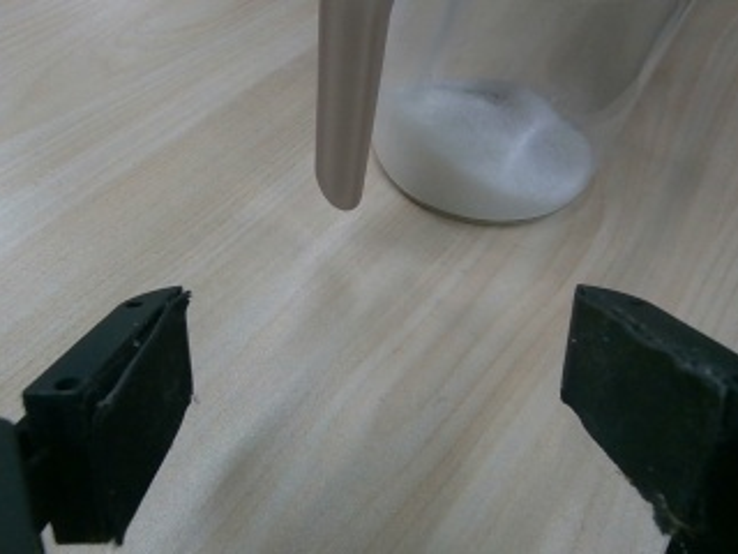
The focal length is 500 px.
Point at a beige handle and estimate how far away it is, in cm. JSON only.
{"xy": [340, 28], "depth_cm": 10.4}
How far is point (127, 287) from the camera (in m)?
0.153
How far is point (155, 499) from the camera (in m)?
0.119
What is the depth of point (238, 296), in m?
0.151
